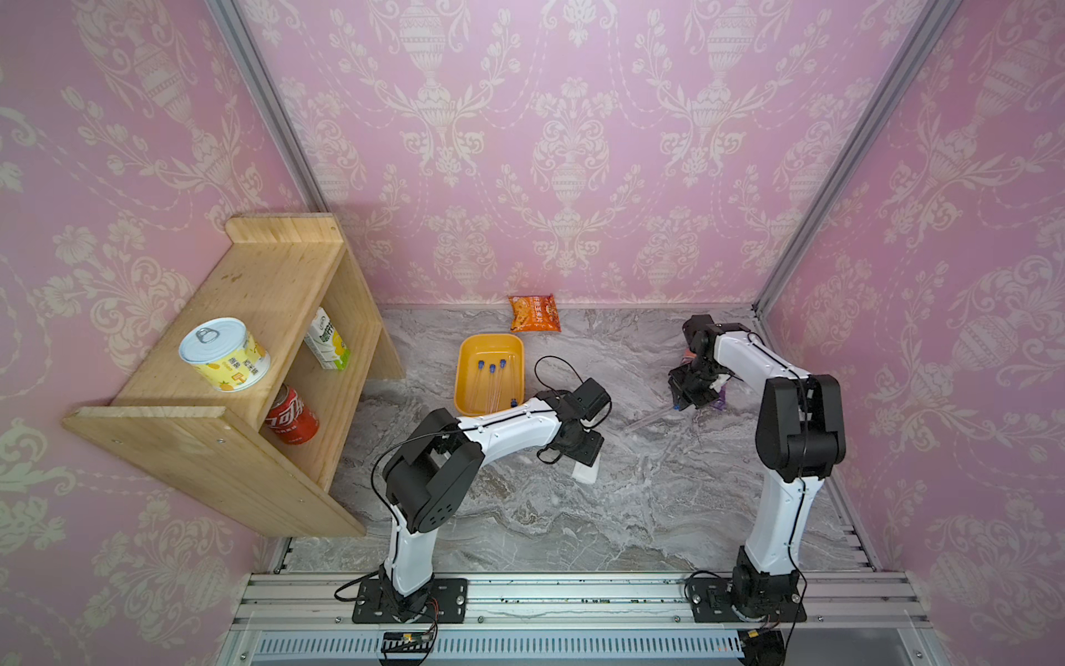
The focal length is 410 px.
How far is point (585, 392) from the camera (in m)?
0.740
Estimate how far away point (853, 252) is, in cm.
92.1
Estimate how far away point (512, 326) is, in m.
1.144
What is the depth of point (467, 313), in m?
1.215
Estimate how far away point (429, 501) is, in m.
0.485
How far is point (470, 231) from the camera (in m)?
1.064
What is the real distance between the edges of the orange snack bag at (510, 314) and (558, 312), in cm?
13.9
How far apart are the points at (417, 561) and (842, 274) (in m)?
1.053
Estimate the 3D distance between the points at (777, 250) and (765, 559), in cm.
81.3
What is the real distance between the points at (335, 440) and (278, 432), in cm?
9.0
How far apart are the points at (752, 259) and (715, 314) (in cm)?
17.9
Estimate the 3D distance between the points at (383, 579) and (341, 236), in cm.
58.2
